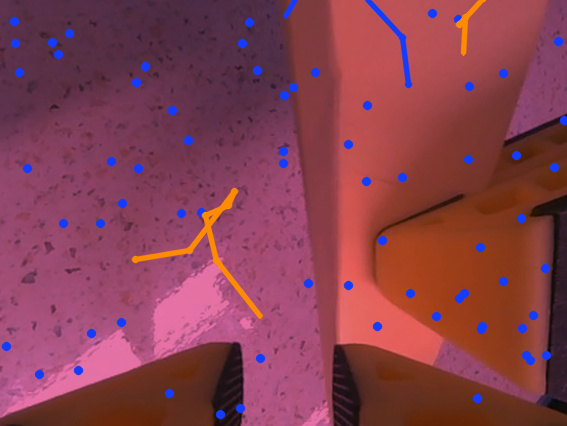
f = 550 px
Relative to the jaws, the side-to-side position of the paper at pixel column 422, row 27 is 2.5 cm to the right.
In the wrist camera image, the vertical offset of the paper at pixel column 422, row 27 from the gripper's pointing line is 4.9 cm up.
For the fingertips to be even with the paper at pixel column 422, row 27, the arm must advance 3.8 cm.
